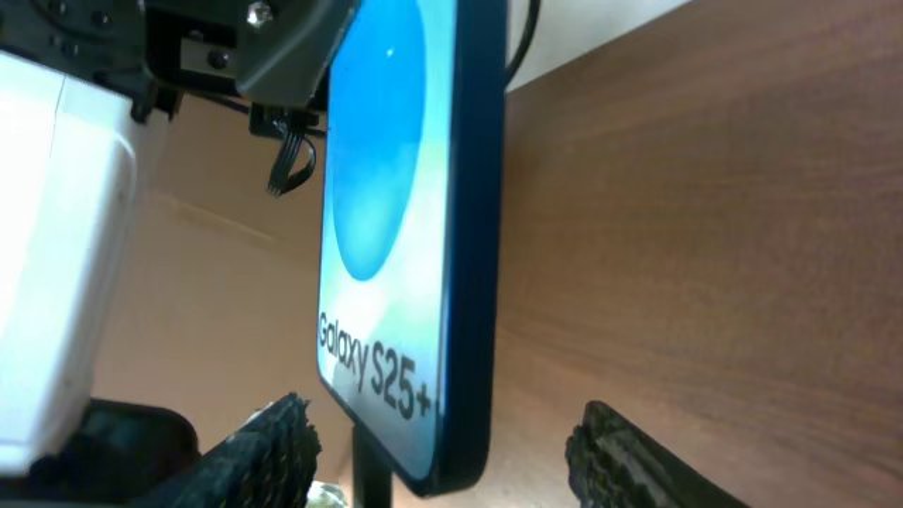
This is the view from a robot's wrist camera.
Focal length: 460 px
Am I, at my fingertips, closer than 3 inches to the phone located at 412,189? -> yes
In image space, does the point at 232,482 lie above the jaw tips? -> no
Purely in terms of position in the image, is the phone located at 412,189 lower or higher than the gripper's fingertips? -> higher
